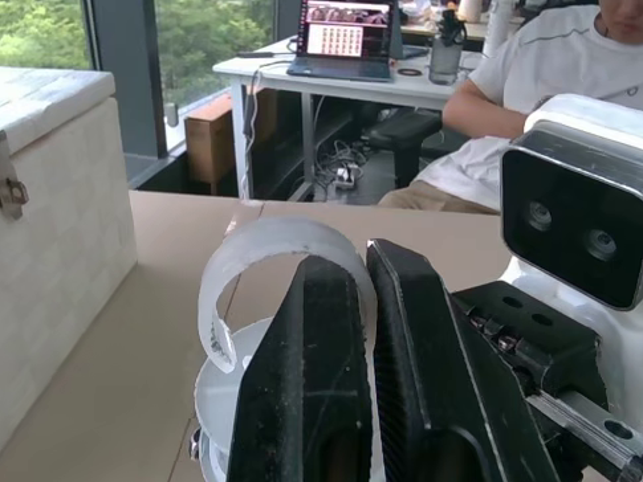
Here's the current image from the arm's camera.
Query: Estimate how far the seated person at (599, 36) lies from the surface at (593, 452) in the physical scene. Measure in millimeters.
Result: 1145 mm.
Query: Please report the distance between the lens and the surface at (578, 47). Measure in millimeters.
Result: 1075 mm.
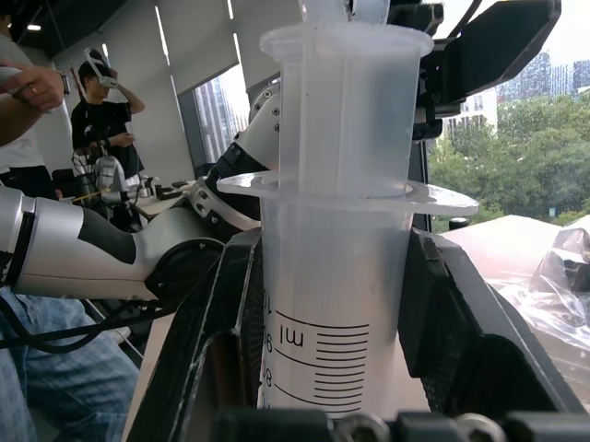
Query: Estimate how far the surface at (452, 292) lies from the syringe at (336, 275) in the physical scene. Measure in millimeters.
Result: 23 mm.
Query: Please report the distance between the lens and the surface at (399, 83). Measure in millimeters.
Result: 70 mm.
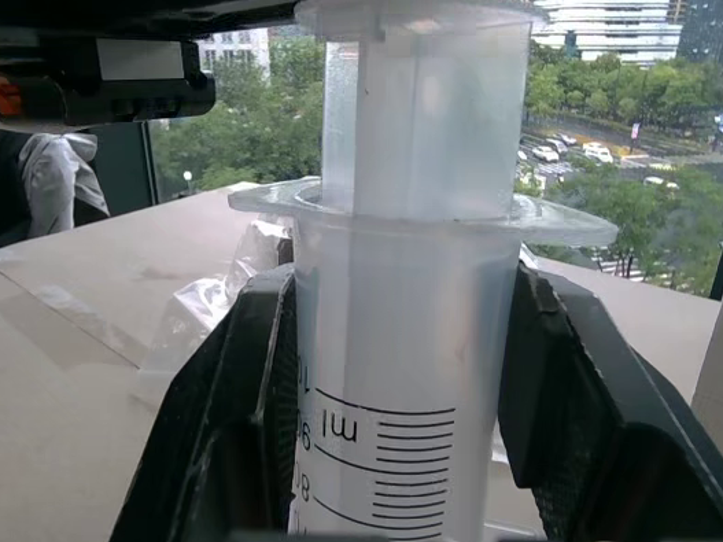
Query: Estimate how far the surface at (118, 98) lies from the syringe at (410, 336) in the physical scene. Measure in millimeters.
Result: 67 mm.
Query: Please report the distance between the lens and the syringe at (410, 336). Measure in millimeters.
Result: 79 mm.
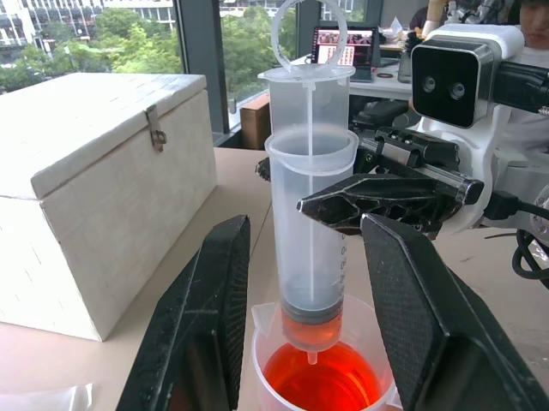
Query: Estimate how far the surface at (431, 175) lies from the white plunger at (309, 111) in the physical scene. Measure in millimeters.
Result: 69 mm.
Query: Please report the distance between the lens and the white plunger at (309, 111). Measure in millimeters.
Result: 134 mm.
